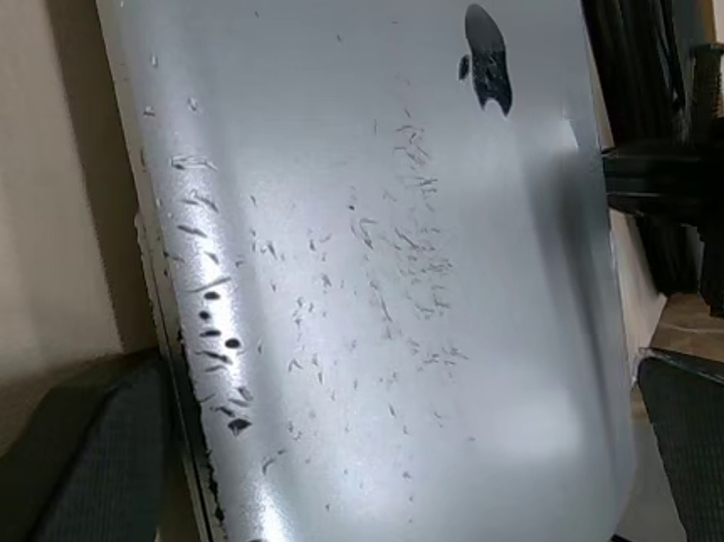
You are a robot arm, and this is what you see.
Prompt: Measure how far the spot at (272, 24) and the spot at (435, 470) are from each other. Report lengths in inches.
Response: 3.3 inches or so.

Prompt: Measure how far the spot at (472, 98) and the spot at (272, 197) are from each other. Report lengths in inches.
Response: 3.1 inches or so.

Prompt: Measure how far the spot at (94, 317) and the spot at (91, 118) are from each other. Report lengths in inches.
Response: 1.2 inches or so.

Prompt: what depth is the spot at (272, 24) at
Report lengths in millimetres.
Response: Maybe 103 millimetres.

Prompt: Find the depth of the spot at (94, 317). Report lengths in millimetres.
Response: That's 95 millimetres.

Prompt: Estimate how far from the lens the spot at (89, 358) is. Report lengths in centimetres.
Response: The depth is 9.3 centimetres.

